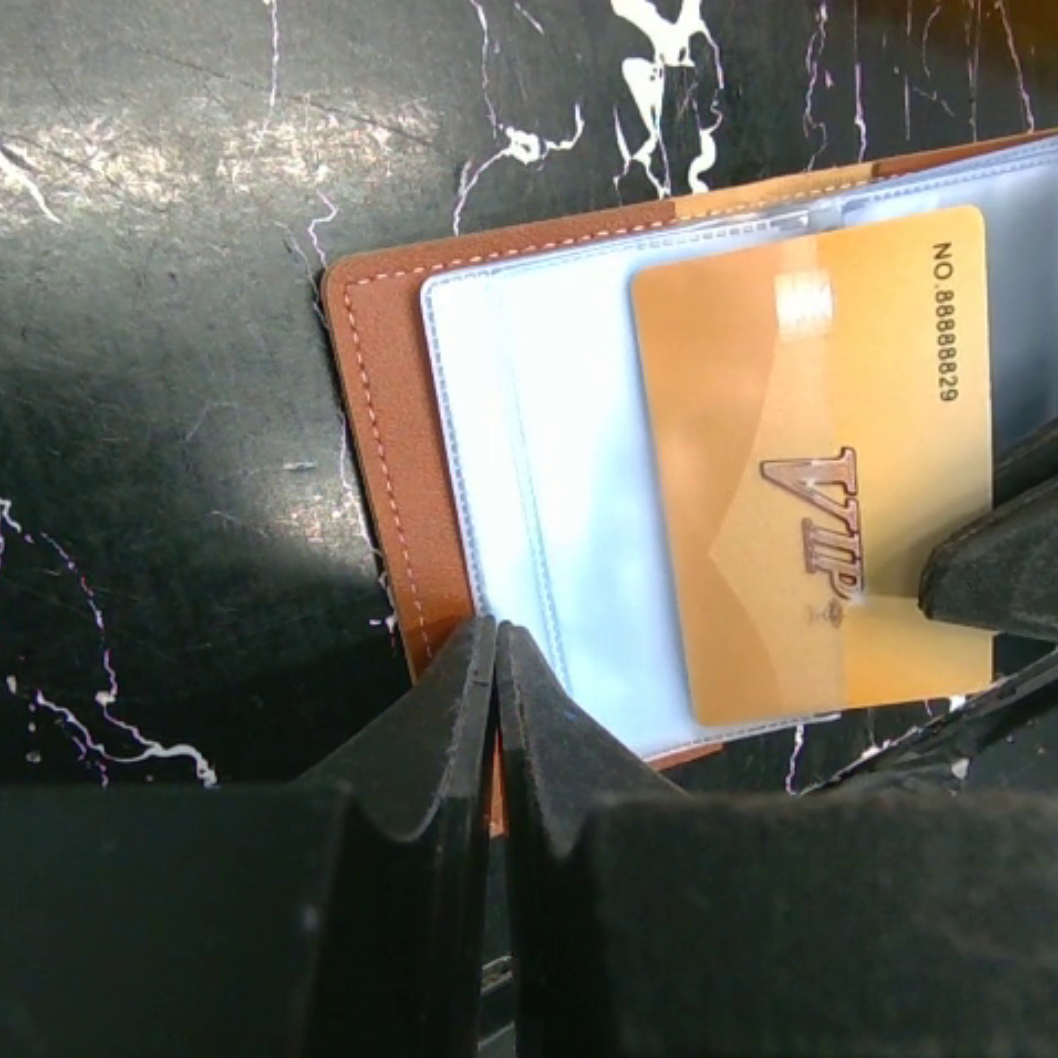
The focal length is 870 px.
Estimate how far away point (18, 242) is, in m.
0.110
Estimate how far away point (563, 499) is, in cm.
14.6
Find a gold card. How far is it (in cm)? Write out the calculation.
Position in the image: (817, 375)
Edges: (663, 493), (989, 446)
Apparent size = √((989 - 663)² + (493 - 446)²) = 329 px
Physical size ≈ 5.2 cm
Depth = focal length · physical size / apparent size = 870 · 5.2 / 329 = 13.8 cm
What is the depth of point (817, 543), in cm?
14.7
